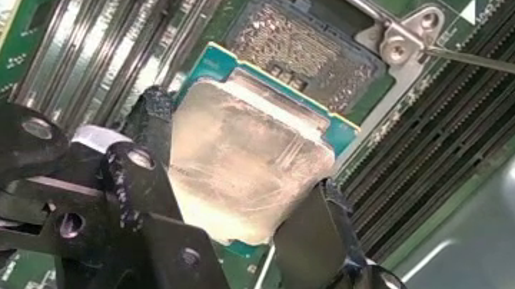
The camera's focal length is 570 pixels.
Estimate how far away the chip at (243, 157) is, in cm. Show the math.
True span ~ 4.0 cm
Opposite edges: (172, 116), (303, 192)
Apparent span = sqrt((303 - 172)**2 + (192 - 116)**2) = 151 px
Depth = focal length * true span / apparent span = 570 * 4.0 / 151 = 15.1 cm
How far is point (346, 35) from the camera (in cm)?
18.4
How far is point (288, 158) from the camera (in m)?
0.144
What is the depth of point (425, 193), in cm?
21.9
